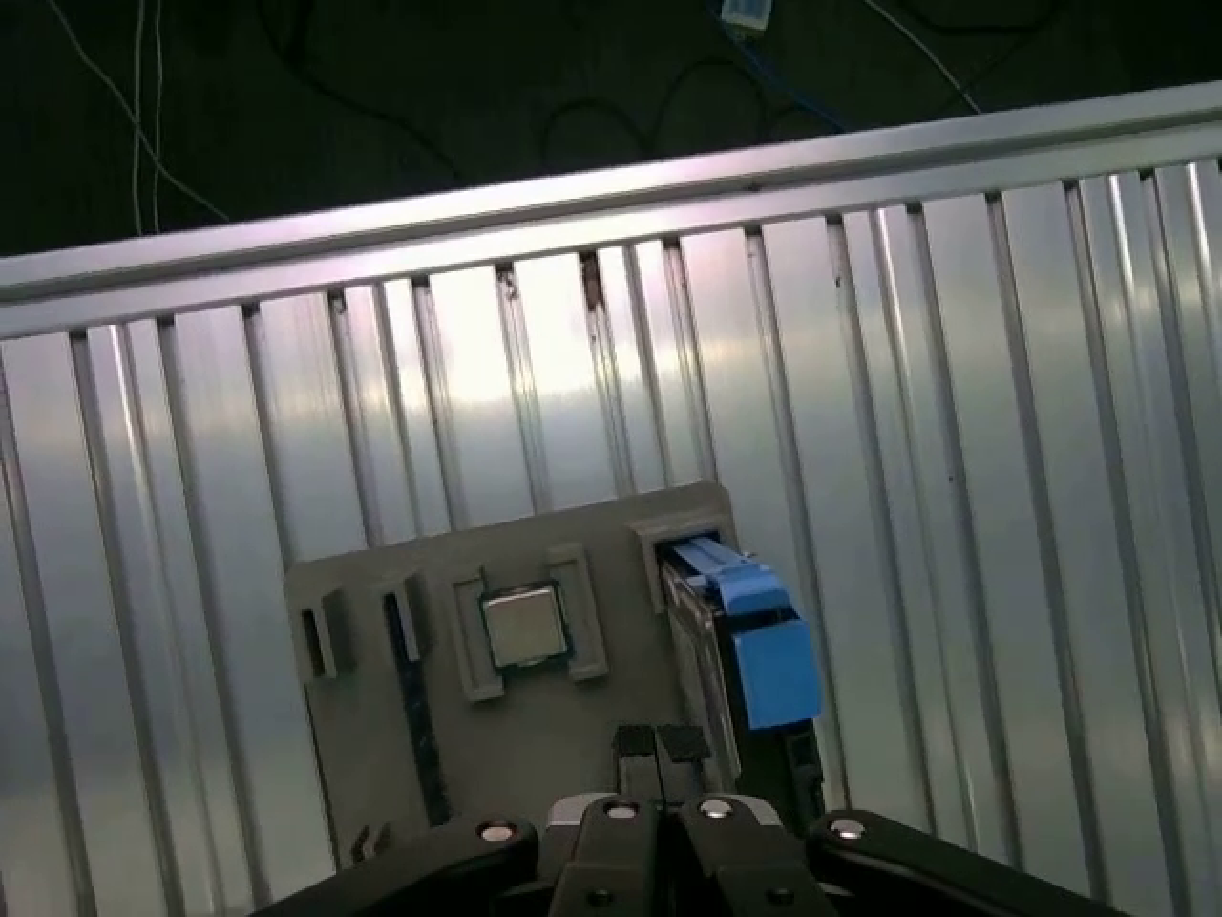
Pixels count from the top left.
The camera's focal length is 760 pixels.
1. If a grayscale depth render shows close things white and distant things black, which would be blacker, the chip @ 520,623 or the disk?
The chip
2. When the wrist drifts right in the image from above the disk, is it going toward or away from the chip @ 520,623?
Away from
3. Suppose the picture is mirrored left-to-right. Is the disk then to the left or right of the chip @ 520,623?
Left
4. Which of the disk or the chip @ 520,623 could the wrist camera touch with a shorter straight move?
The disk
